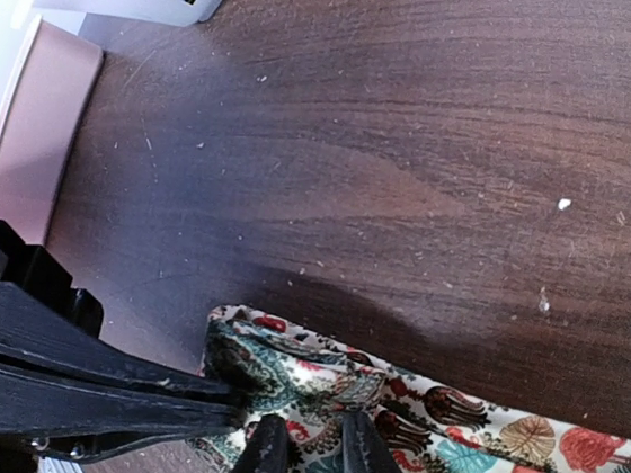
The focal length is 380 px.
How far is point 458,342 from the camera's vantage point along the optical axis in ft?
0.316

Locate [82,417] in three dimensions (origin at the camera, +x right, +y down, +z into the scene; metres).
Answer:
(-0.059, 0.047, 0.077)

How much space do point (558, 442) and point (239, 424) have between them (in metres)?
0.083

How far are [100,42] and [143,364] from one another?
16.89 inches

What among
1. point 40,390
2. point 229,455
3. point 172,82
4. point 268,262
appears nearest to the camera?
point 40,390

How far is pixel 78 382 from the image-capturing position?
8.2 cm

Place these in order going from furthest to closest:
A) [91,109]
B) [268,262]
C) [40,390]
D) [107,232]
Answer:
1. [91,109]
2. [107,232]
3. [268,262]
4. [40,390]

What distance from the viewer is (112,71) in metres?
0.300

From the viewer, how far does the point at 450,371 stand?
0.096 m

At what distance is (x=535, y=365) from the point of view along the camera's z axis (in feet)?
0.270

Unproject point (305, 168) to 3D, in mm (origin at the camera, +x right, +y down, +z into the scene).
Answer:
(-3, -25, 137)

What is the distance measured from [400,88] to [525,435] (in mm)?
108

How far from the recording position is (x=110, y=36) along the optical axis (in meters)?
0.334

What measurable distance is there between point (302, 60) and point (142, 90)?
15.7cm

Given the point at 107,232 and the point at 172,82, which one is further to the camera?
the point at 107,232

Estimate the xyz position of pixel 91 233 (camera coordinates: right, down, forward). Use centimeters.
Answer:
(-17.4, -0.1, 26.4)

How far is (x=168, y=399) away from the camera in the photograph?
3.48 inches

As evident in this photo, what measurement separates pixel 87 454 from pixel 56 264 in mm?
76

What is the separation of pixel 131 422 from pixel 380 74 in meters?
0.130

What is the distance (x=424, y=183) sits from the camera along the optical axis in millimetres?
108

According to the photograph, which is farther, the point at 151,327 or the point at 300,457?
the point at 151,327

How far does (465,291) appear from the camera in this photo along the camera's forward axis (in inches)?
3.82

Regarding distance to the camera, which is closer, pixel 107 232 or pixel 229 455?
pixel 229 455
